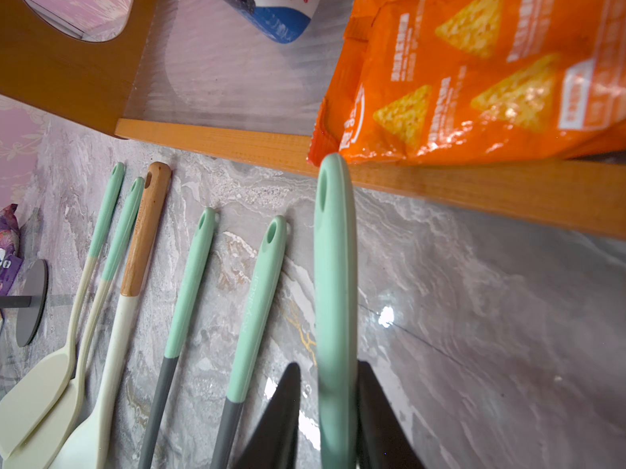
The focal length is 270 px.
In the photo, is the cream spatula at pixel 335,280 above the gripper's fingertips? yes
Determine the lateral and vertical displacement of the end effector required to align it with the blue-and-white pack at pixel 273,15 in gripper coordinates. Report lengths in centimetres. 3.2 cm left and 12.0 cm up
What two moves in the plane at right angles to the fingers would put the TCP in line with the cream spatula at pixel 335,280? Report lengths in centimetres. 0.2 cm right and 4.1 cm up
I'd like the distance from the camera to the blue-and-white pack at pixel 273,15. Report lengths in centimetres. ~15.7 cm
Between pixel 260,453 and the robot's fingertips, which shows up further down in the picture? pixel 260,453
